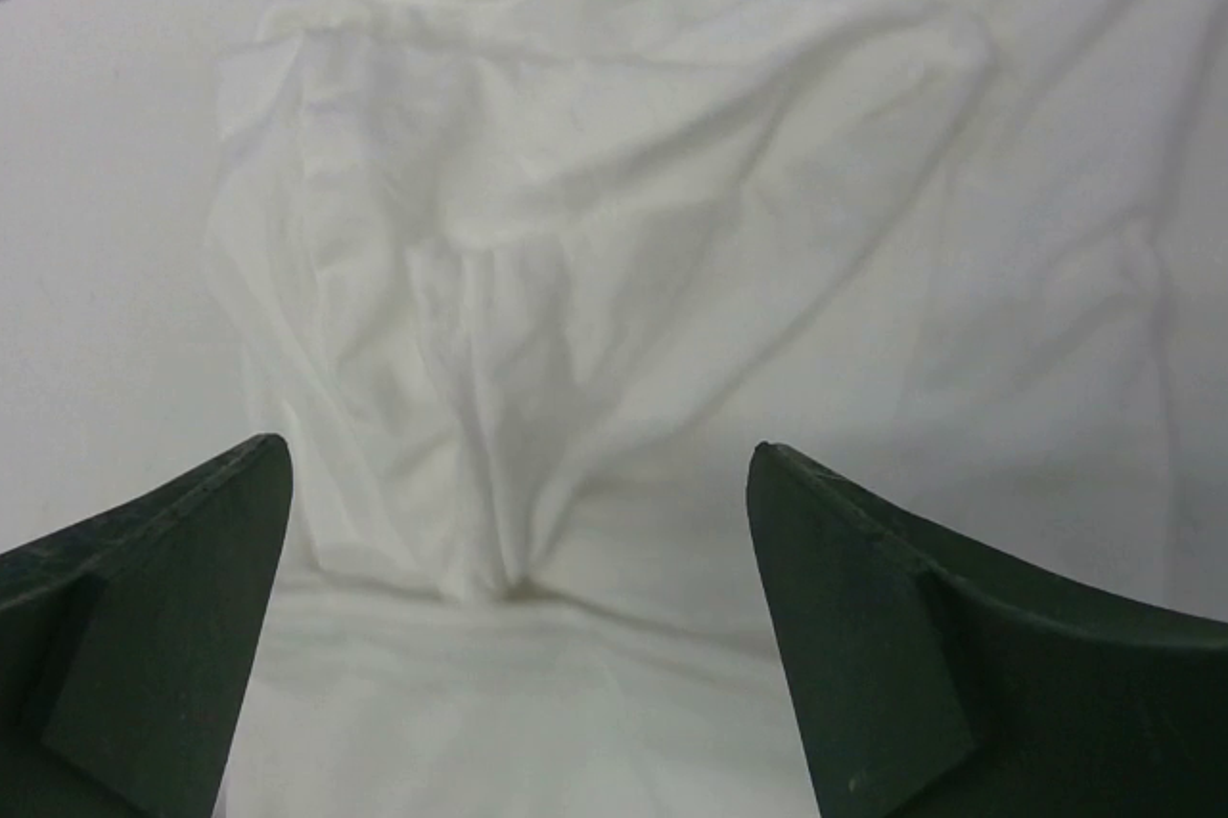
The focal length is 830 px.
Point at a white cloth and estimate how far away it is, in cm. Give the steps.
Position in the image: (684, 194)
Opposite edges: (250, 359), (1156, 354)
Size in pixels = √((1156 − 250)² + (359 − 354)²) = 906 px
Actual size ≈ 25.4 cm
Distance from the camera = focal length × actual size ÷ size in pixels = 830 × 25.4 ÷ 906 = 23.3 cm
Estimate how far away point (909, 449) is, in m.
0.19
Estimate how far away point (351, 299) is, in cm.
26.9
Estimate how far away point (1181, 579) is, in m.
0.17
